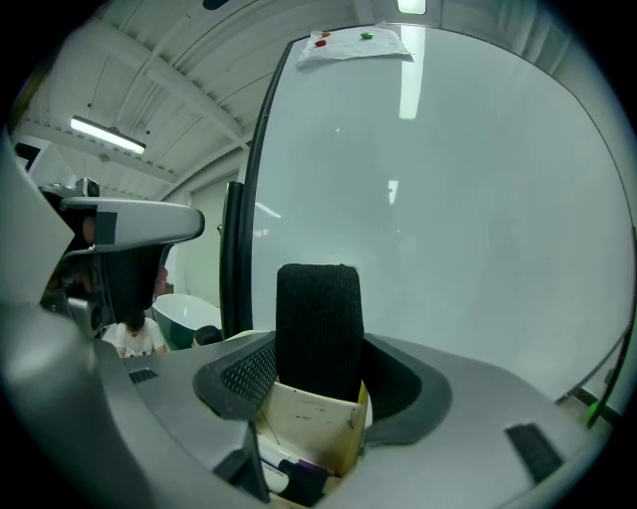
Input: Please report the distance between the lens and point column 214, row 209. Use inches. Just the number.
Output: 83.5
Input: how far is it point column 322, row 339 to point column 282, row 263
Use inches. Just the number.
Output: 3.1
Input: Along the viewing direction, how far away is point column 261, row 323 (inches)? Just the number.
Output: 5.6
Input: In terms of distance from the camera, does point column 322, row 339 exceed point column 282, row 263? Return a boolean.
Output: False
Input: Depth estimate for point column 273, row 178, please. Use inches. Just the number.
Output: 5.8
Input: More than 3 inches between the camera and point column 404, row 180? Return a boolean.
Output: True
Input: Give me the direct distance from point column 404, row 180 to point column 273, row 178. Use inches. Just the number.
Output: 5.0
